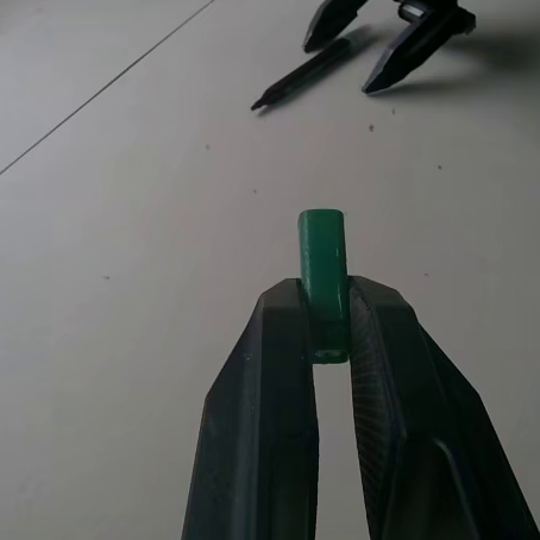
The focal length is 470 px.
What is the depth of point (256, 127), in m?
0.271
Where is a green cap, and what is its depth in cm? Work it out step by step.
Pixel: (320, 280)
Edges: (320, 210), (330, 363)
Span in pixels = sqrt((330 - 320)^2 + (363 - 210)^2) = 153 px
Physical span: about 3.3 cm
Depth = focal length * physical span / span in pixels = 470 * 3.3 / 153 = 10.1 cm
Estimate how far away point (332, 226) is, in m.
0.101
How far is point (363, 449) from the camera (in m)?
0.076
